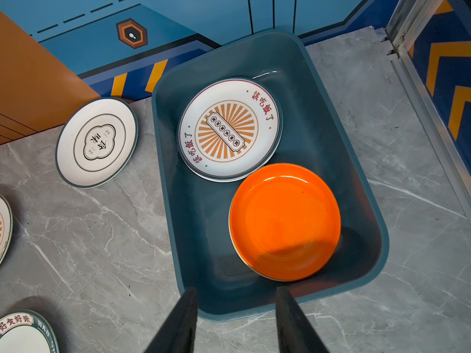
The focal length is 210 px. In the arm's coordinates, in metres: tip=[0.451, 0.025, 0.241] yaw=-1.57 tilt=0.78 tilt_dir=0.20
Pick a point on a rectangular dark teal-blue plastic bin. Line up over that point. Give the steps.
Rectangular dark teal-blue plastic bin: pixel (235, 294)
Going straight down, the gripper lands at: (265, 267)
Gap right in the picture ≈ -0.043 m
Gap up in the picture ≈ -0.035 m
Picture right, in the arm's axes = (cos(yaw), sin(yaw)) = (cos(-1.57), sin(-1.57)) = (0.001, -1.000)
Picture up, in the arm's axes = (-sin(yaw), cos(yaw)) = (1.000, 0.001)
Move = gap right · picture right + gap up · picture up = -0.043 · (0.001, -1.000) + (-0.035) · (1.000, 0.001) = (-0.035, 0.043) m
Target = tip + move = (0.451, 0.025) + (-0.035, 0.043) = (0.416, 0.068) m
Length of the move = √((-0.035)² + 0.043²) = 0.055 m
Lined up before the move (within 0.02 m)? 0.055 ≥ 0.02, so no
